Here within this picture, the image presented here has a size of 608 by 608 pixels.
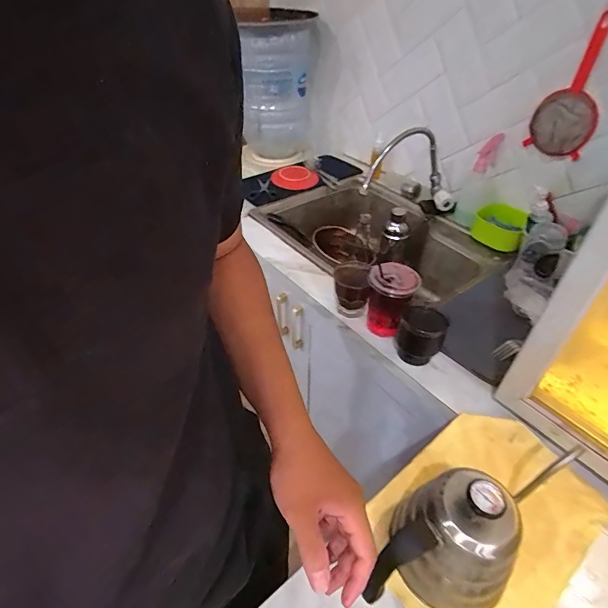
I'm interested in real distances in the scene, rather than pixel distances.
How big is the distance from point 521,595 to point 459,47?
105.4cm

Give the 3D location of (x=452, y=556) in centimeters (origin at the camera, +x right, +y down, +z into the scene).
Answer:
(14.6, 24.7, 37.9)

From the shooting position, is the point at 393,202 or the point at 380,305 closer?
the point at 380,305

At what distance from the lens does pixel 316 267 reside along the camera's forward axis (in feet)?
2.878

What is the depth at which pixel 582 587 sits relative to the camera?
44.3 centimetres

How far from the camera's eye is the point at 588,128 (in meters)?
0.783

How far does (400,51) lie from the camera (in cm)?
103.5

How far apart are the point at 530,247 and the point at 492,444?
453 millimetres

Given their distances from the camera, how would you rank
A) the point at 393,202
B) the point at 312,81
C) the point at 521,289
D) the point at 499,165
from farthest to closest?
1. the point at 312,81
2. the point at 393,202
3. the point at 499,165
4. the point at 521,289

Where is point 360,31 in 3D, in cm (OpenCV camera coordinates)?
(16.3, -79.1, 112.1)

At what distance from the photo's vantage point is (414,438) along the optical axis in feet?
2.391

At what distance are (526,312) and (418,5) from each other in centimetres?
79.9

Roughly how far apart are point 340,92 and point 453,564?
1.277 m

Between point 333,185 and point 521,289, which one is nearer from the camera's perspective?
point 521,289

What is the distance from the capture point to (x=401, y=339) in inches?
26.95

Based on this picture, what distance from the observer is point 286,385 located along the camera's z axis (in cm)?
38.1

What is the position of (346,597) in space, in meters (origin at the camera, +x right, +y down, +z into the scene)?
(0.036, 0.248, 0.326)

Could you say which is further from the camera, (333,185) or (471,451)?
(333,185)

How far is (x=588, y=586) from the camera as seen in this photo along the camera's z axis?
443 millimetres

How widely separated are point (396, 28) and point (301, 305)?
0.790 meters

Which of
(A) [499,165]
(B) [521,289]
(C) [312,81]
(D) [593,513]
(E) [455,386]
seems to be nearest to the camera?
(D) [593,513]

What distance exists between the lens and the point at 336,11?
45.30 inches

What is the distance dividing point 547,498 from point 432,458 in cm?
14.4
